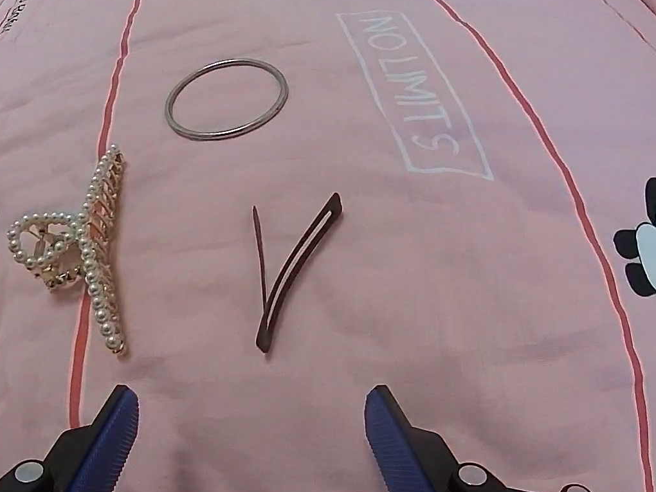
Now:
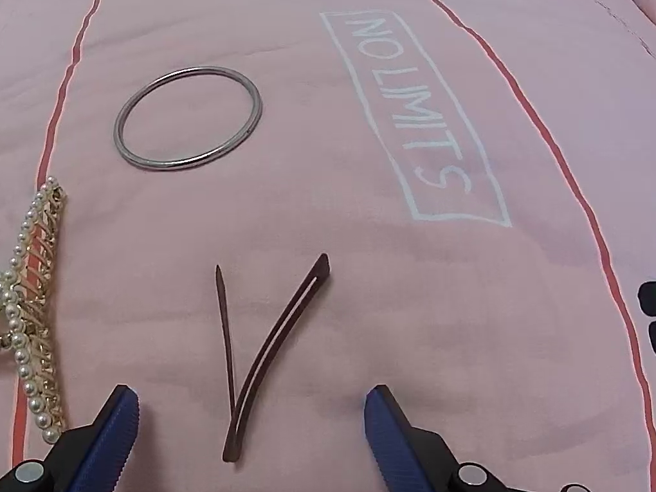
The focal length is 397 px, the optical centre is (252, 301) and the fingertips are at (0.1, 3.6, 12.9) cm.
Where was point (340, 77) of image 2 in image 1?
[352, 66]
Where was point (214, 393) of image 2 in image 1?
[250, 301]
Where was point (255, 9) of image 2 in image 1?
[280, 10]
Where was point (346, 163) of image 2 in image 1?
[356, 131]
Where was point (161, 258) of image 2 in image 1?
[208, 204]
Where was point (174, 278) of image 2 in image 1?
[218, 219]
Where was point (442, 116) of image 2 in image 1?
[436, 95]
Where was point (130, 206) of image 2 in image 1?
[181, 167]
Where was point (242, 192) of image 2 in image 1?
[272, 154]
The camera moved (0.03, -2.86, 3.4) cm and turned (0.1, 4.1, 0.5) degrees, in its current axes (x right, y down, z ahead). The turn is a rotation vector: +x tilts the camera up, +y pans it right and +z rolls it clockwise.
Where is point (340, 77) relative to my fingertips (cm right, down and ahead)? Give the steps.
Same point in image 1: (352, 66)
Lens distortion: too large to triangulate
Depth ≈ 16.6 cm
Right of the camera ≈ 4.3 cm
Down from the camera ≈ -10.8 cm
From the fingertips = (right, down, depth) - fingertips = (4.3, -10.8, 16.6) - (0.1, 3.6, 12.9) = (4.2, -14.4, 3.7) cm
If I closed now, would that point be between the fingertips? no
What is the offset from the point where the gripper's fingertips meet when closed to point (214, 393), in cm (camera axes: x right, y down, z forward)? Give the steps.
Same point in image 1: (250, 301)
Lens distortion: small
With the camera's turn undone = (250, 301) rotated by (-0.1, -4.1, -0.5) degrees = (222, 302)
Disparity in y = 302 - 393 = -91 px
Pixels from centre = 302 - 301 = 1 px
Depth = (focal length · move down - pixels from centre · move ahead) / disparity = (397 · (-2.86) - 1 · 3.4) / (-91) = (-1135.42 - 3.4) / (-91) = -1138.82 / (-91) = 12.5 cm
Right of the camera = (x - centre x) · depth / focal length = (214 - 252) · 12.5 / 397 = -1.2 cm
Down from the camera = (y - centre y) · depth / focal length = (393 - 301) · 12.5 / 397 = 2.9 cm
From the fingertips = (right, down, depth) - fingertips = (-1.2, 2.9, 12.5) - (0.1, 3.6, 12.9) = (-1.3, -0.7, -0.4) cm
If I closed now, would that point be between the fingertips? yes
